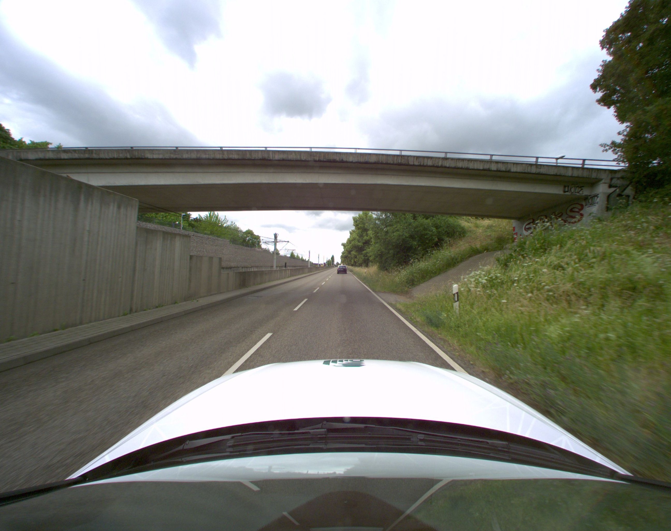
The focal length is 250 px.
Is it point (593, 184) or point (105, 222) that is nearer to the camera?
point (105, 222)

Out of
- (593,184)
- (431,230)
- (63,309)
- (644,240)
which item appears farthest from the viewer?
(431,230)

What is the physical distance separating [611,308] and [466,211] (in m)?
11.0

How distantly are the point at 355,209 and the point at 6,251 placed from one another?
12865mm

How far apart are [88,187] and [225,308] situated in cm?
507

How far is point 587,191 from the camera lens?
35.1 ft

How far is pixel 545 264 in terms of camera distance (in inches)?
272

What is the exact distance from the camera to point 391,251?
802 inches

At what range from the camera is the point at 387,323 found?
21.3ft

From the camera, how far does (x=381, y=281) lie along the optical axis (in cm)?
1835

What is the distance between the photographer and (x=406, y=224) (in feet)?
65.1

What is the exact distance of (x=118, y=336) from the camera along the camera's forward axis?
554 centimetres

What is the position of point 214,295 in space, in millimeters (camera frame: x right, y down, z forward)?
(-5910, 1450, 11811)

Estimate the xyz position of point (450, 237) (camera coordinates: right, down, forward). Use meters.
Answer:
(8.57, -2.04, 19.58)

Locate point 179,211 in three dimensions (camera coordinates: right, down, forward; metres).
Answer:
(-9.66, -3.09, 15.09)

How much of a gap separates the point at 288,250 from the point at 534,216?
108 feet

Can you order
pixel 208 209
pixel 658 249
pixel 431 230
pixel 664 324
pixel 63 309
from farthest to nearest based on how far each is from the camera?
pixel 431 230
pixel 208 209
pixel 658 249
pixel 63 309
pixel 664 324

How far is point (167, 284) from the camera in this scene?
8.75 meters

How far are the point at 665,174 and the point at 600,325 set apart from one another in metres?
11.4

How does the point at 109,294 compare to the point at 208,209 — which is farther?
the point at 208,209

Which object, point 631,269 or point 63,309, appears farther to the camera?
point 63,309

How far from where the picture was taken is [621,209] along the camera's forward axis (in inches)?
399

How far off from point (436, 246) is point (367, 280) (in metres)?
6.65
